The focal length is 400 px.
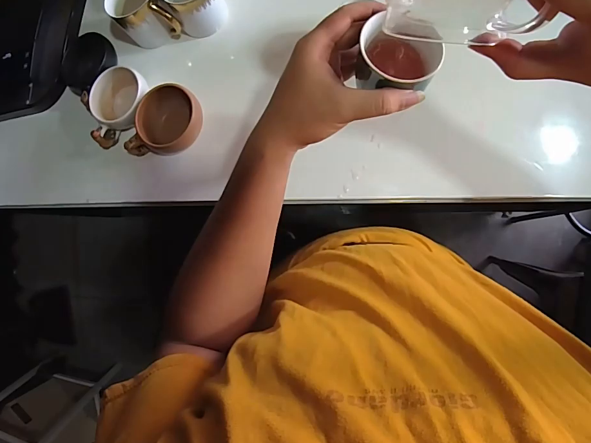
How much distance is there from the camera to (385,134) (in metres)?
0.49

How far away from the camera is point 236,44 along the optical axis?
0.63 meters

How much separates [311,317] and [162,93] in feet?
1.13

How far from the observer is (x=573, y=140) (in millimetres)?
475

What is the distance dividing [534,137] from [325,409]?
1.595 ft

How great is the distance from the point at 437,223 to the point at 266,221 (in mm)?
1112

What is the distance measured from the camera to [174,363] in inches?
12.07

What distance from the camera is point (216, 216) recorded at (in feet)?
1.11

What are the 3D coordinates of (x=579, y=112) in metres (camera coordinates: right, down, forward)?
(0.423, -0.165, 0.469)

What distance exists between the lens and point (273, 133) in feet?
1.00

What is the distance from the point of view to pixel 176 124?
50.0 centimetres

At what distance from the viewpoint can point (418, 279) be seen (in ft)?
1.05

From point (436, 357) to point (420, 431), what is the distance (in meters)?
0.06

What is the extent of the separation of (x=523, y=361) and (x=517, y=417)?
5.7 cm

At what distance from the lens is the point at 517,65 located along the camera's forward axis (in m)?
0.17

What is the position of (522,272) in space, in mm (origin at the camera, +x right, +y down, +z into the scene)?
(782, 185, 1209)

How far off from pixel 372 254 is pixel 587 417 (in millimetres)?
248

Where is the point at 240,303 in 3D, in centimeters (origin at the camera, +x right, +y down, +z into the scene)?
(-5.2, 7.6, 36.0)
